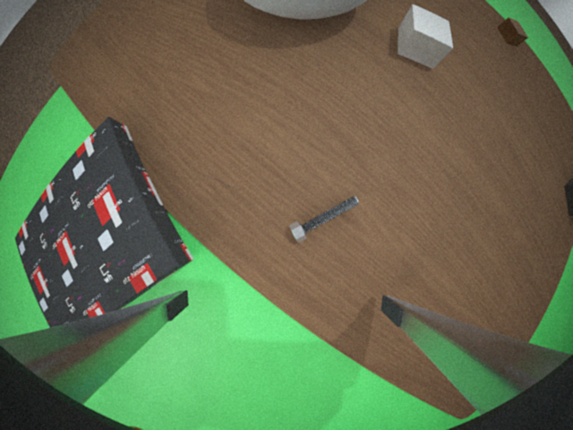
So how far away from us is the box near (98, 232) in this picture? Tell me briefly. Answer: The camera is 11.4cm from the box near (98, 232).
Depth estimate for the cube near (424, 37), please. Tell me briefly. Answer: That's 10.9cm.
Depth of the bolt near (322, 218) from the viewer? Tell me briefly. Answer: Approximately 12.9cm.
